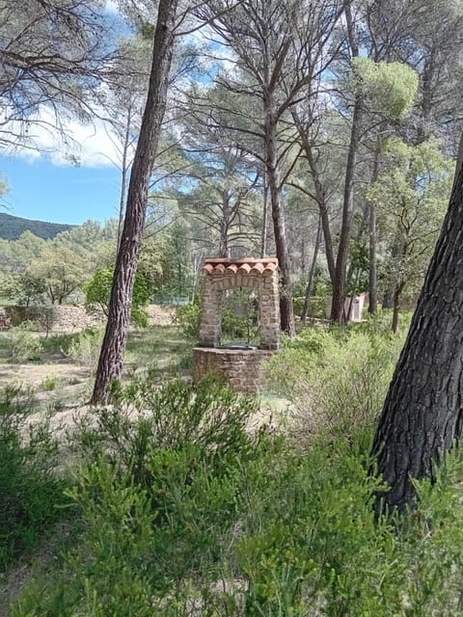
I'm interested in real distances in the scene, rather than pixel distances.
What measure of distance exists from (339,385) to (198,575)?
2.27 meters

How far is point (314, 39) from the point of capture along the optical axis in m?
7.97

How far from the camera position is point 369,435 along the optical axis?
7.30ft

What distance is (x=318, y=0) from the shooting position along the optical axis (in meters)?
7.60

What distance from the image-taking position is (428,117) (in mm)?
9930

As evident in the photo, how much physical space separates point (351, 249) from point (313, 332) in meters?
6.80

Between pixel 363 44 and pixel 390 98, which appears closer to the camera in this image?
pixel 390 98

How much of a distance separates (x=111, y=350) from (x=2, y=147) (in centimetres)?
471

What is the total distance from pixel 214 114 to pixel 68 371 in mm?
6013

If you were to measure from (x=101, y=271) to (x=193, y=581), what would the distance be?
33.5 ft

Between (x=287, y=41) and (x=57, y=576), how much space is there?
8.40 metres

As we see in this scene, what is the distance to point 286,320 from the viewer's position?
324 inches

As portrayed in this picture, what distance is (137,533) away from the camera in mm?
1233

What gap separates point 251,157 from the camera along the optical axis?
13.8 meters

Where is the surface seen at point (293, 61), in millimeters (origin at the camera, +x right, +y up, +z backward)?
(1183, 4703, -8492)

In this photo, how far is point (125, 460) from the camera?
2.32 m

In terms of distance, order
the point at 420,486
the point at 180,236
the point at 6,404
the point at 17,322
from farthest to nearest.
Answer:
the point at 180,236 > the point at 17,322 > the point at 6,404 > the point at 420,486

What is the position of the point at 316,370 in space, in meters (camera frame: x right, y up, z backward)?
(0.73, -0.53, -3.82)

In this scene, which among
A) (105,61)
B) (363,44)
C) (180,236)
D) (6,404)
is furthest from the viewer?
(180,236)

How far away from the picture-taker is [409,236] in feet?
26.4

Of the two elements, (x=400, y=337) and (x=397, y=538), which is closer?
(x=397, y=538)

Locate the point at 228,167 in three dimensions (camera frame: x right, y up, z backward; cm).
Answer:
(-11, 464, -1466)

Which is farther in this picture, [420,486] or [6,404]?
[6,404]
